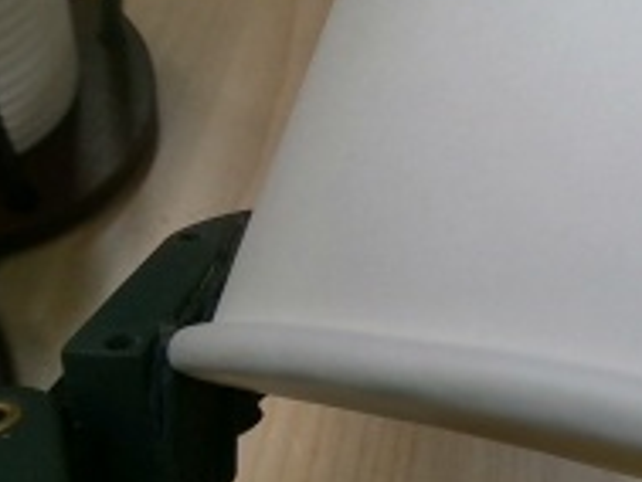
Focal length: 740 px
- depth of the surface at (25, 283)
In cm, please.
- About 20.9 cm.
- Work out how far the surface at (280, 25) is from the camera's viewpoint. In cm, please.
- About 27.3 cm.
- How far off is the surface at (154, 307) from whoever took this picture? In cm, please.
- About 8.1 cm.
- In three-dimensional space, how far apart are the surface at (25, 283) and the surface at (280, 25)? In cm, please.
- About 12.7 cm.
